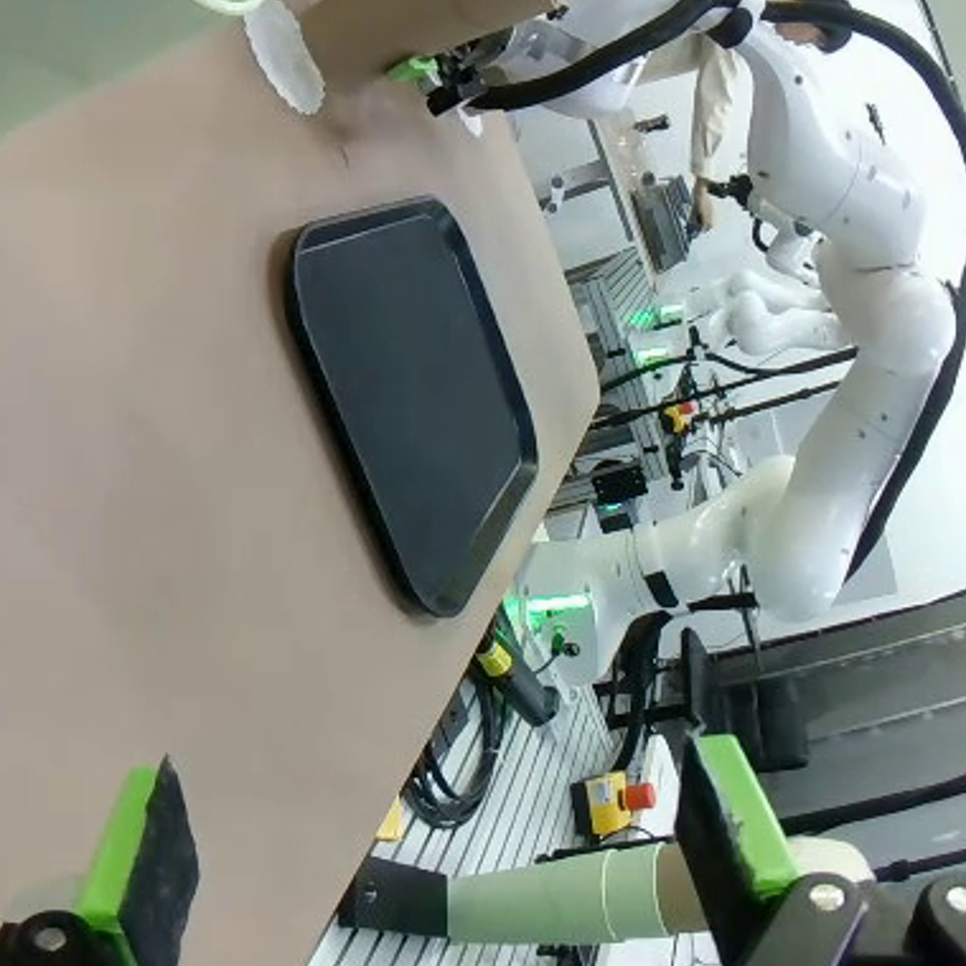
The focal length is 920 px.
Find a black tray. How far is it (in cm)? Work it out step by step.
Location: (390, 313)
Opposite edges: (353, 214), (485, 566)
Apparent size = √((485 - 353)² + (566 - 214)²) = 376 px
Real size ≈ 28.6 cm
Depth = focal length × real size / apparent size = 920 × 28.6 / 376 = 70.0 cm
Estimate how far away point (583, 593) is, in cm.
100.0
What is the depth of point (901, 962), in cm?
8.4
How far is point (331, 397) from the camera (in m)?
0.539
